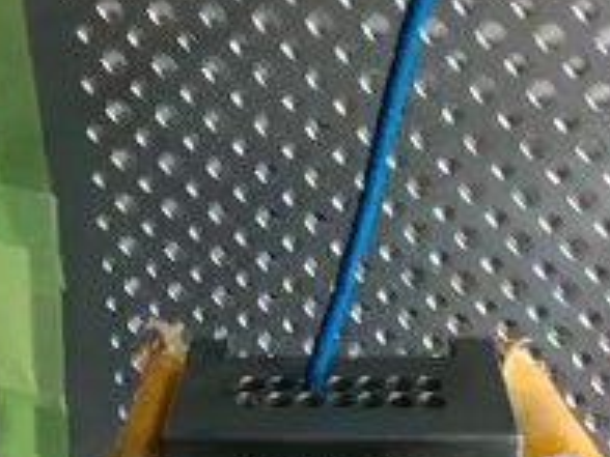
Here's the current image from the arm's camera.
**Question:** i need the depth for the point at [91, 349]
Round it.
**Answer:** 43 centimetres, roughly.

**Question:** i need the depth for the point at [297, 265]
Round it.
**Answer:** 38 centimetres, roughly.

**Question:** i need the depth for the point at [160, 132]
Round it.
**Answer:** 37 centimetres, roughly.

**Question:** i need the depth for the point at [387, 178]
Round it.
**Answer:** 36 centimetres, roughly.

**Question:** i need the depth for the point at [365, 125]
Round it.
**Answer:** 35 centimetres, roughly.

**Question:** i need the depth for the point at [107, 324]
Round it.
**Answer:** 42 centimetres, roughly.

